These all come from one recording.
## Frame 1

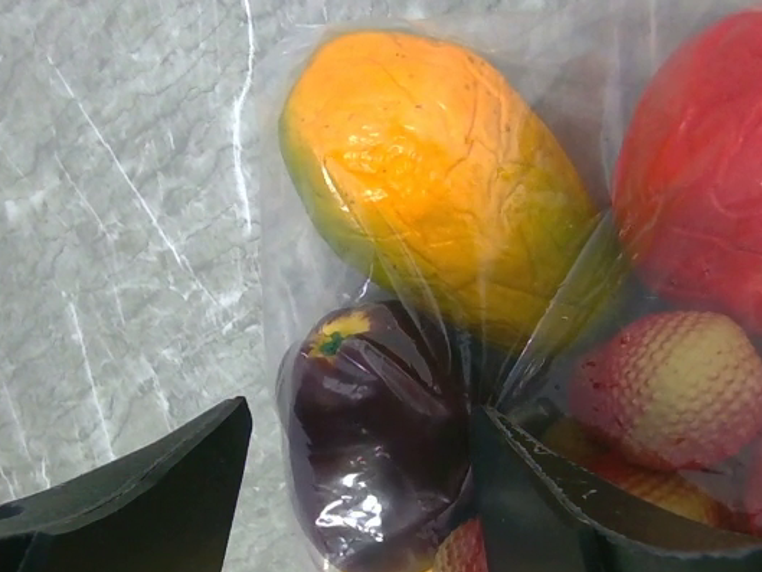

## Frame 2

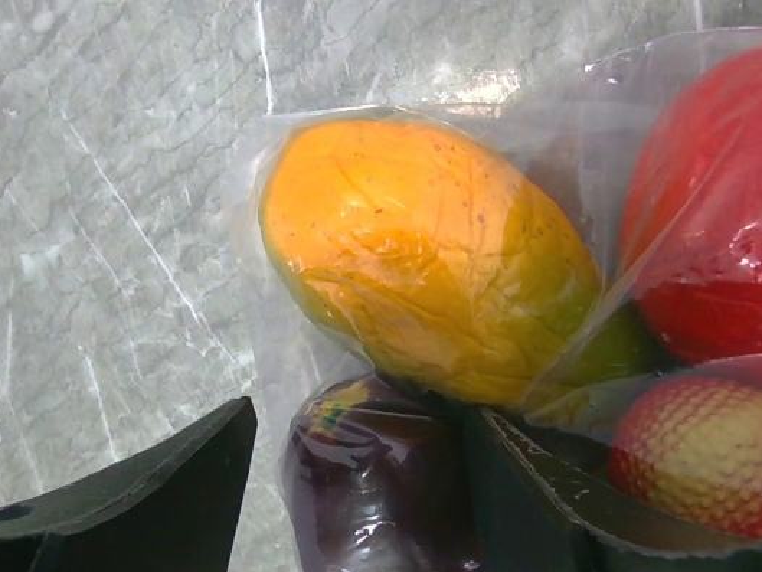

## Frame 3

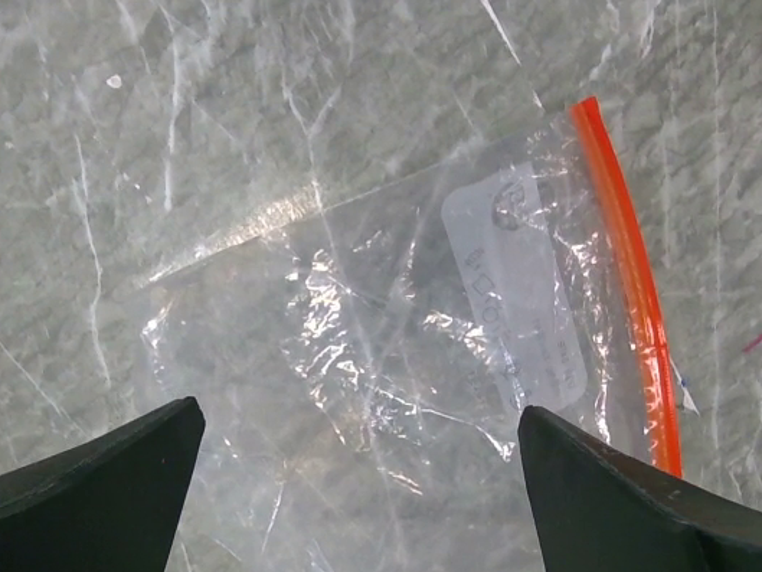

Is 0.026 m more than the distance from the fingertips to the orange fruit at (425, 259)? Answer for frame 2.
Nope

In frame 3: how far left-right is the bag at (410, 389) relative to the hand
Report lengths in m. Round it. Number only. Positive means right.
+0.02

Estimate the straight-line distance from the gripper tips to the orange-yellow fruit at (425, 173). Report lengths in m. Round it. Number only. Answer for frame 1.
0.06

